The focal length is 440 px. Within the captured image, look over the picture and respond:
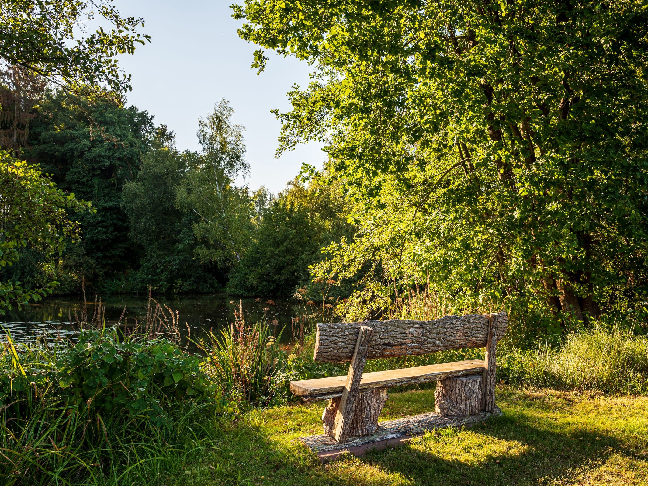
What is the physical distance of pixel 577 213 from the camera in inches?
222

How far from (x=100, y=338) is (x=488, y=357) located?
3.41 meters

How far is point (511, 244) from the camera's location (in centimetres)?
669

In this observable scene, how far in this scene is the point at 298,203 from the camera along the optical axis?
2939 centimetres

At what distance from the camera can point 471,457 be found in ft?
11.2

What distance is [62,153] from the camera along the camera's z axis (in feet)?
110

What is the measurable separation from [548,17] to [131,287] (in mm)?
29856

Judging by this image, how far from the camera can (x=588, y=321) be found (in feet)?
22.7

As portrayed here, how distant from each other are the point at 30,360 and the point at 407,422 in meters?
3.13

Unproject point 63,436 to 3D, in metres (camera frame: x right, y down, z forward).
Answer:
(-1.69, 1.27, 2.89)

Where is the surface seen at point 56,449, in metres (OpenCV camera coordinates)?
(-1.65, 1.27, 2.73)

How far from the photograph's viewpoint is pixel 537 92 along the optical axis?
6.60 metres

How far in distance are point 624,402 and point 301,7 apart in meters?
6.14

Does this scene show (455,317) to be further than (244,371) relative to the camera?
No

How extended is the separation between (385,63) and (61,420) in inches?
216

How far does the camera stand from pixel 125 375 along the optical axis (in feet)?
10.8

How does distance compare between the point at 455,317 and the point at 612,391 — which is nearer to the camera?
the point at 455,317

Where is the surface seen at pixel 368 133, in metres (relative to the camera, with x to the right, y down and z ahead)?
(0.67, -1.62, 6.47)

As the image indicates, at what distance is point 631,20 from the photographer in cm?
569

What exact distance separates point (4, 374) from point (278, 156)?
17.9 ft

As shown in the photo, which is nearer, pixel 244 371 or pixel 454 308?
pixel 244 371

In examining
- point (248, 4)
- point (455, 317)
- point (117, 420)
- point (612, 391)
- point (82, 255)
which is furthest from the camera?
point (82, 255)

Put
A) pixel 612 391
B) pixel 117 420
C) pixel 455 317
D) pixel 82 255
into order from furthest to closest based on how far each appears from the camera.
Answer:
pixel 82 255, pixel 612 391, pixel 455 317, pixel 117 420
